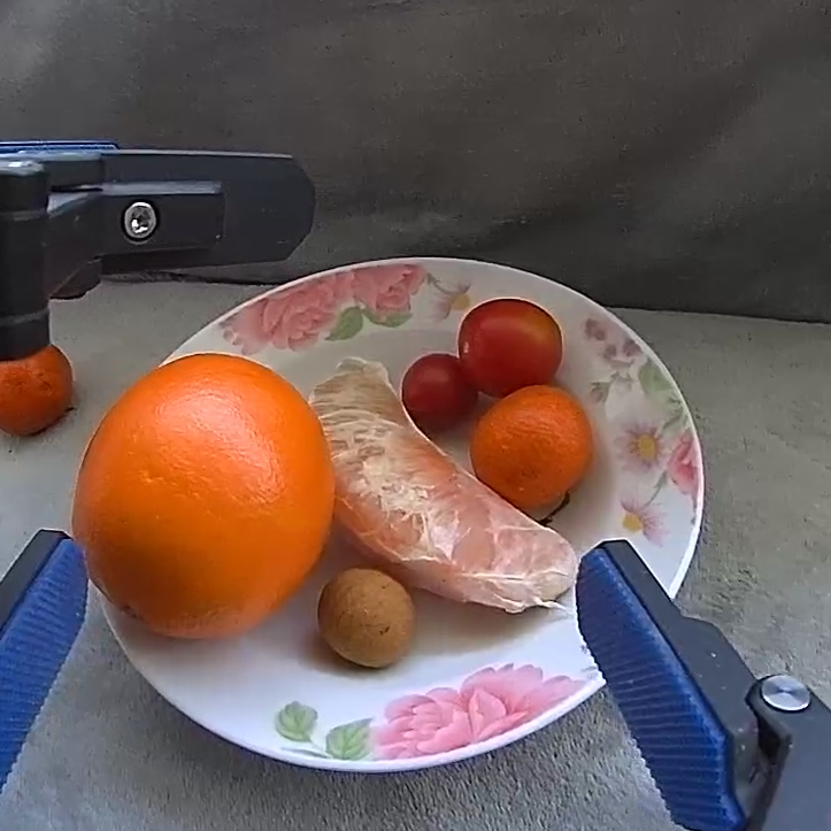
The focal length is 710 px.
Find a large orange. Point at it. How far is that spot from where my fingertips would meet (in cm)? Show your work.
Where the fingertips would meet: at (332, 550), depth ~ 12.9 cm
Large orange: at (204, 502), depth ~ 14.7 cm
Ahead = object depth - fingertip depth = 14.7 - 12.9 = 1.8 cm
Right of the fingertips ~ -2.7 cm
Down from the fingertips ~ -0.5 cm
Straight-line distance = sqrt(ahead**2 + right**2 + down**2) = sqrt(1.8**2 + (-2.7)**2 + (-0.5)**2) = 3.3 cm
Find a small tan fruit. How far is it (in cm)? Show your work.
Pixel: (363, 612)
Opposite edges: (318, 618), (414, 618)
Apparent size = 414 - 318 = 96 px
Actual size ~ 2.4 cm
Depth = focal length * actual size / apparent size = 710 * 2.4 / 96 = 17.8 cm
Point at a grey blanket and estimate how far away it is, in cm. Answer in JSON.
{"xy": [638, 51], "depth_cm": 19.7}
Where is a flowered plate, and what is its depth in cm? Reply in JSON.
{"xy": [484, 679], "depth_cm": 15.4}
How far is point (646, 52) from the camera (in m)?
0.197
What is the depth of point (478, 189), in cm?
25.8
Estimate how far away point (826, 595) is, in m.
0.161
